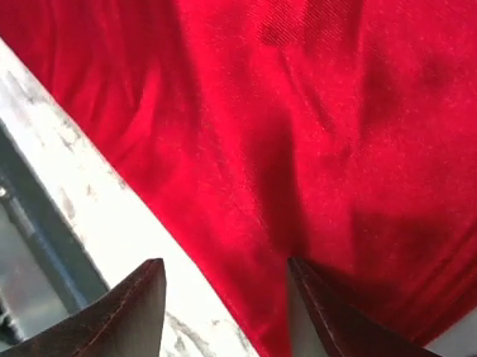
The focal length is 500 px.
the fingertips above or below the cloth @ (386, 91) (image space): below
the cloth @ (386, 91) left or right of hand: right
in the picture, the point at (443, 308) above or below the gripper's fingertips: below
